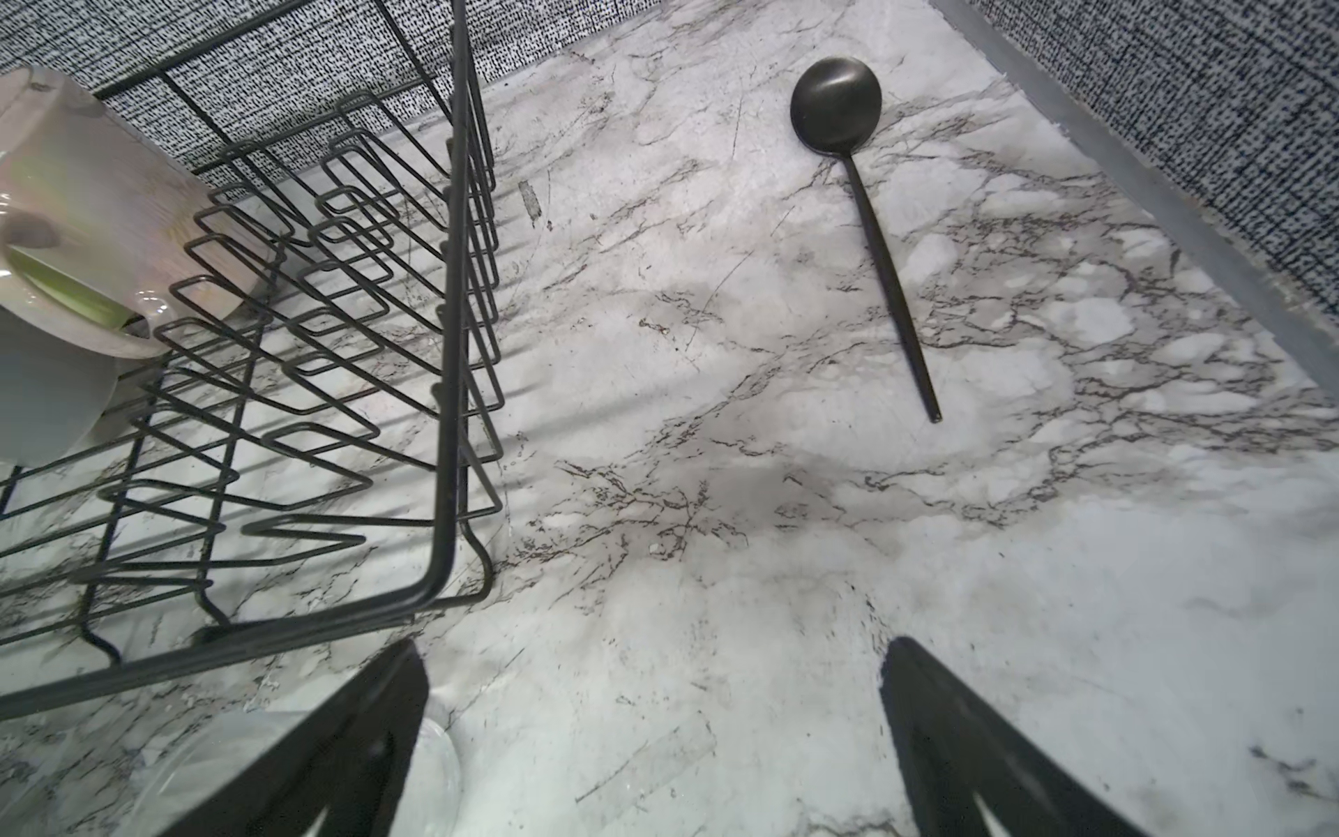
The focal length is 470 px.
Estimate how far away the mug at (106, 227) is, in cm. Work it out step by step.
True size ≈ 12.2 cm
Opposite edges: (106, 106), (106, 353)
Size in the image = 353 − 106 = 247 px
Distance = focal length × true size ÷ size in the image = 470 × 12.2 ÷ 247 = 23.2 cm
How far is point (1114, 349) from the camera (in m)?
0.198
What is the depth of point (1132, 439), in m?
0.184
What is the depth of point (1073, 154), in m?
0.239
